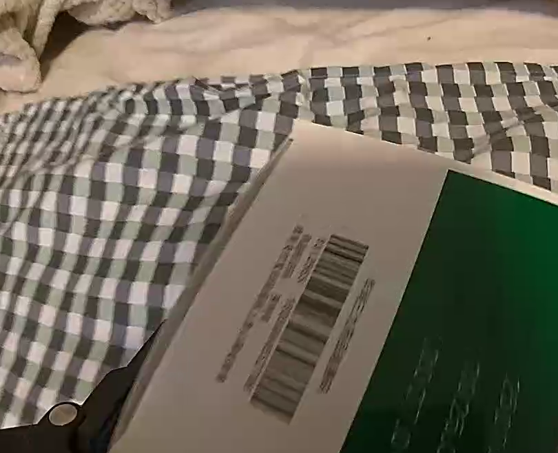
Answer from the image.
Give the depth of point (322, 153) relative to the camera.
I'd say 0.094 m.
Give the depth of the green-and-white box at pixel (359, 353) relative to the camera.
I'd say 0.070 m.
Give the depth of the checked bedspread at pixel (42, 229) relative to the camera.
I'd say 0.211 m.
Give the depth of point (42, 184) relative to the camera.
I'd say 0.217 m.
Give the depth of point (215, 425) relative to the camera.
I'd say 0.068 m.
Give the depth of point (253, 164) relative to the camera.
I'd say 0.204 m.
